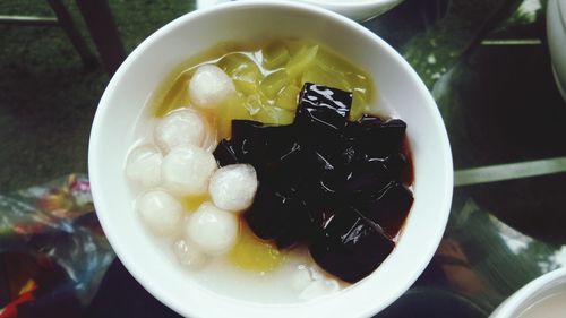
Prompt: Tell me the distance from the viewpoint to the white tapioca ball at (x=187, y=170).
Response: About 0.27m.

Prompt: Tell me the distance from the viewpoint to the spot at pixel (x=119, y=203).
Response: About 0.27m.

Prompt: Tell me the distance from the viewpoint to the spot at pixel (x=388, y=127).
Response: About 0.28m.

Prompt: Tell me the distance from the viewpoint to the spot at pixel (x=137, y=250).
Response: About 0.26m.

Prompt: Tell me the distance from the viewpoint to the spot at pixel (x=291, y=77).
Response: About 0.29m.

